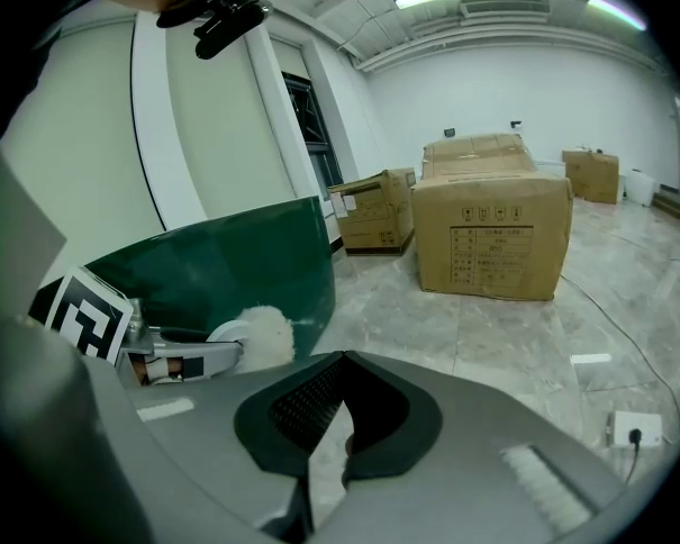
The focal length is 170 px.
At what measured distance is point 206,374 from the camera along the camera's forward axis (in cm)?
13.0

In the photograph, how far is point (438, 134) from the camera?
2.042 meters

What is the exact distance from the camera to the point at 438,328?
531 millimetres

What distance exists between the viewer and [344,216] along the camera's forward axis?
1163 mm

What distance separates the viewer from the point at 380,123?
2295 millimetres

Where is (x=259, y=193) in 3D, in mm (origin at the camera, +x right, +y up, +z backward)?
(-592, 574, -1128)

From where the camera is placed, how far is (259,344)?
195mm

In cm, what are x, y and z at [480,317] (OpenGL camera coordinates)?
(50.2, -16.1, -49.6)

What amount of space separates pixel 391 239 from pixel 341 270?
1.301 ft

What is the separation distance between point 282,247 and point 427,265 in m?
0.545

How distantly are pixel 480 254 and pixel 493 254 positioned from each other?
0.047 m

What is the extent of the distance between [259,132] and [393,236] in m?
1.309

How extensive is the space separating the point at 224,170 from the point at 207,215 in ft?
1.082

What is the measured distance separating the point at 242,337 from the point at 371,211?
1.005m

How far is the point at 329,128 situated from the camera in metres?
1.673

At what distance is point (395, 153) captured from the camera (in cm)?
252.0

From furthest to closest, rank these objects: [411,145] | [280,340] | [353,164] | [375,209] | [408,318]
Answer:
[411,145]
[353,164]
[375,209]
[408,318]
[280,340]

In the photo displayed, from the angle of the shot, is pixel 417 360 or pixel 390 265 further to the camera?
pixel 390 265

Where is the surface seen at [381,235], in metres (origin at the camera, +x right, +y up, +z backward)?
(0.271, 0.240, -1.087)

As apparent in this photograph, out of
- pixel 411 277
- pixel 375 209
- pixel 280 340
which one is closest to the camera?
pixel 280 340

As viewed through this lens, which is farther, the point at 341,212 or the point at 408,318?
the point at 341,212

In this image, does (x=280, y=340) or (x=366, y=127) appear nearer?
(x=280, y=340)

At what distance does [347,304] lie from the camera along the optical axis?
82.6cm
